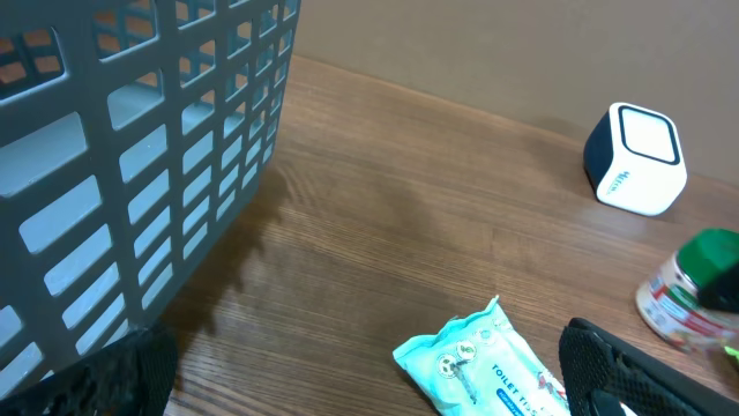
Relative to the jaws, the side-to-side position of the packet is 63mm right.
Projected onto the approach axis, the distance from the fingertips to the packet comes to 90mm.
